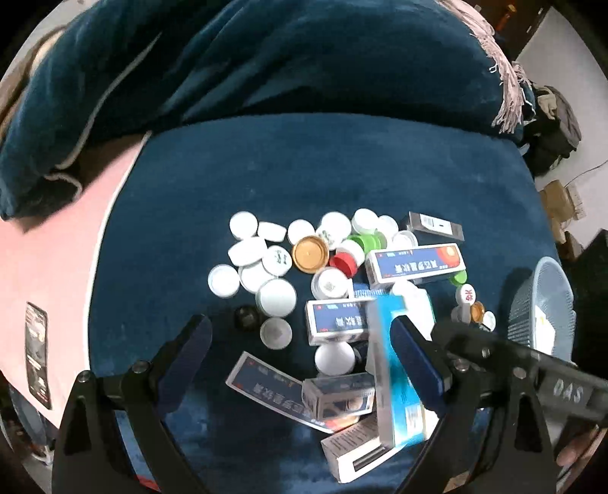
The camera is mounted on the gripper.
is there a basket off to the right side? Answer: Yes, a light blue-grey one
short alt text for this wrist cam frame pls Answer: Bottle caps and small boxes on dark blue fabric
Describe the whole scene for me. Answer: A gripper reaches over a dark blue fabric surface scattered with mostly white round caps and several small cartons. A plush blue cover is bunched along the top, and pink fabric with a phone-like dark item on it is at the left. A plastic basket sits at the right, with some clutter on the floor behind.
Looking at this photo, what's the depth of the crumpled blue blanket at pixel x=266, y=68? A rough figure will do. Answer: It's 268 millimetres away.
